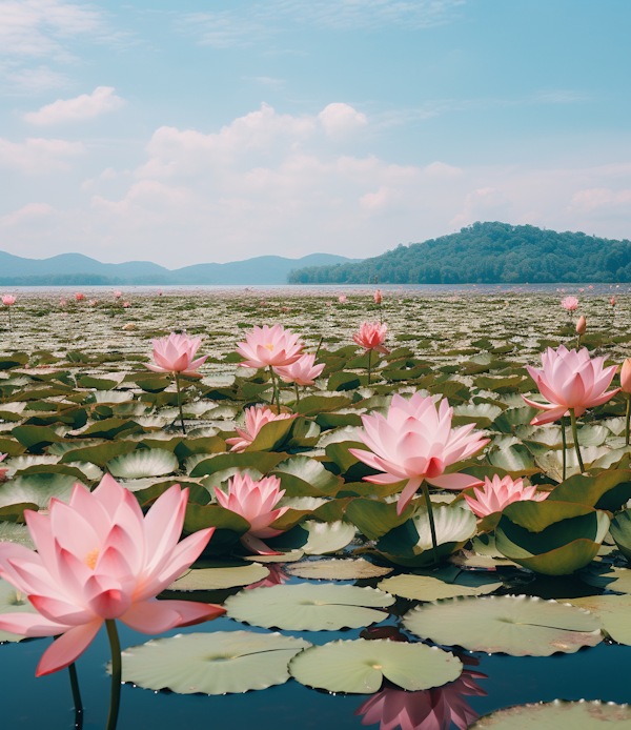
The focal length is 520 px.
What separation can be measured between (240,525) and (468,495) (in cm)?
72

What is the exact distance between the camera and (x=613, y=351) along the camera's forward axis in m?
5.20

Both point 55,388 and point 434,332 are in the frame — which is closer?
point 55,388

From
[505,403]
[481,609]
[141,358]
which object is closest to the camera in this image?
[481,609]

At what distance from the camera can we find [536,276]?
72.9m

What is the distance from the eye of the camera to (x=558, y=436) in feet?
7.62

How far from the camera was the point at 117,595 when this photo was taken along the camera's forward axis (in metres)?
0.61

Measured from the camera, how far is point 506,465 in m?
2.00

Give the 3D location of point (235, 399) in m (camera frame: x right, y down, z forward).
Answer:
(-0.58, 0.24, 3.70)

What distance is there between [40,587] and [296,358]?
1809mm

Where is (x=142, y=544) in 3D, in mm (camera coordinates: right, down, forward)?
(-233, 242, 696)

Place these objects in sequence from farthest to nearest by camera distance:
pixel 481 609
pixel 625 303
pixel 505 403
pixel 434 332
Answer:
pixel 625 303 > pixel 434 332 > pixel 505 403 > pixel 481 609

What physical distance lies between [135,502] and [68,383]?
147 inches

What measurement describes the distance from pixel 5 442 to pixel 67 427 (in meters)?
0.46

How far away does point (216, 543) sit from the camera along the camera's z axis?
1.44 metres

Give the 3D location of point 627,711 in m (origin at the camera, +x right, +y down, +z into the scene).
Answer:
(0.47, 0.53, 0.78)

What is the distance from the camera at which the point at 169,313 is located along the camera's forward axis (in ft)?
41.2

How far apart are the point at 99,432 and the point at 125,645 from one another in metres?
1.75

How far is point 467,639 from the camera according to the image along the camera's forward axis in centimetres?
101

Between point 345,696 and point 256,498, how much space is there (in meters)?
0.59

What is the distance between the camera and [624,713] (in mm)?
778

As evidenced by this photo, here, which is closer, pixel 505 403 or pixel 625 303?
pixel 505 403

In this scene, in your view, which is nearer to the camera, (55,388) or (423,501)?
(423,501)
